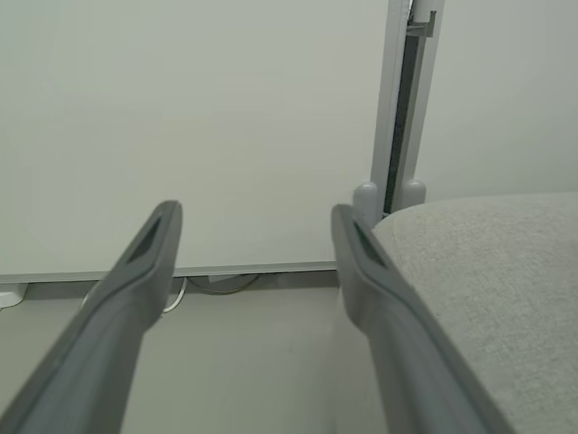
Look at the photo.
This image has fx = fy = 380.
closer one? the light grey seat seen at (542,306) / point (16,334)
the light grey seat seen at (542,306)
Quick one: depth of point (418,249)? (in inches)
about 12.9 inches
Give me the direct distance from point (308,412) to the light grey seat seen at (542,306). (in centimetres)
about 41.7 centimetres
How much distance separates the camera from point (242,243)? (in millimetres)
about 699 millimetres
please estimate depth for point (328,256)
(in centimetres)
about 72.9 centimetres
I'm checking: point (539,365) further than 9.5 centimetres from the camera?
yes
